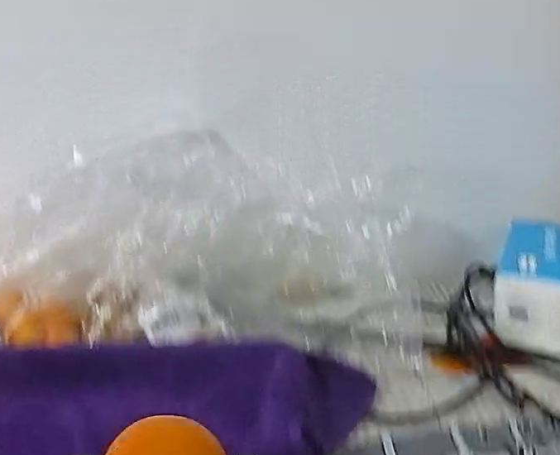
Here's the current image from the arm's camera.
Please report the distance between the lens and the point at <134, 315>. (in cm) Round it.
Maybe 36 cm.
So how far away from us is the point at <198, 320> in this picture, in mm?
It's 358 mm away.
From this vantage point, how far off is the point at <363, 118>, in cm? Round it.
45 cm, roughly.
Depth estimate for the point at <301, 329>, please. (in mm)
I'd say 379 mm.
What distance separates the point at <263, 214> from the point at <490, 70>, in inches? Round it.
roughly 10 in
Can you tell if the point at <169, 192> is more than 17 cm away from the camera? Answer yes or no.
yes
